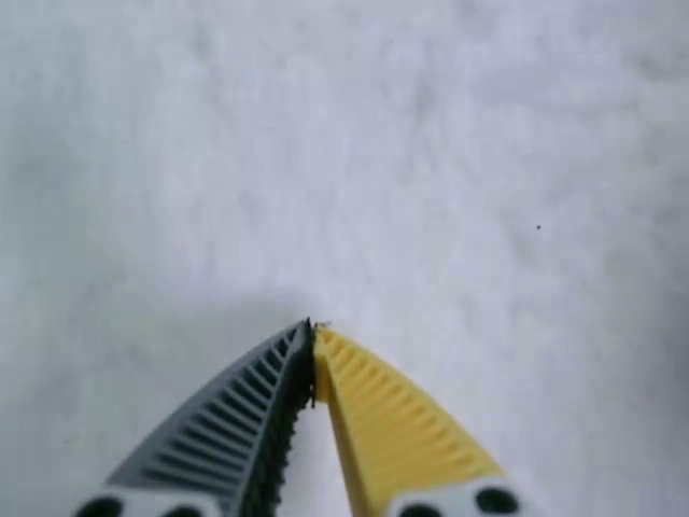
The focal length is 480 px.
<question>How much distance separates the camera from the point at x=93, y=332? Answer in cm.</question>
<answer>Roughly 14.7cm.</answer>
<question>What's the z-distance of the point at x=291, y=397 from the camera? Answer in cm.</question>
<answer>It's roughly 10.5cm from the lens.</answer>
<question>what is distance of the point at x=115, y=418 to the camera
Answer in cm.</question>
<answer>The depth is 14.3cm.</answer>
